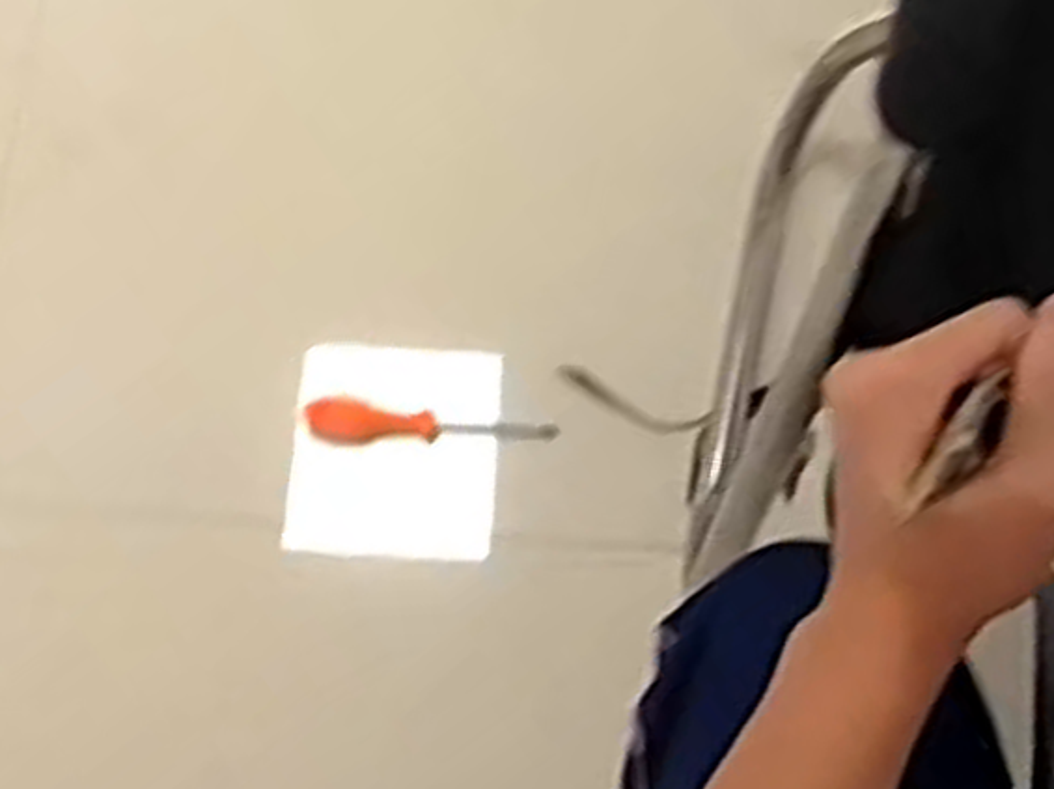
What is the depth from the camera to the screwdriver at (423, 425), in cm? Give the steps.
Edges: (304, 427), (559, 427)
Real size across the view ≈ 20.9 cm
Apparent size = 559 - 304 = 255 px
Focal length ≈ 1490 px
Distance = focal length * real size / apparent size = 1490 * 20.9 / 255 = 122.1 cm
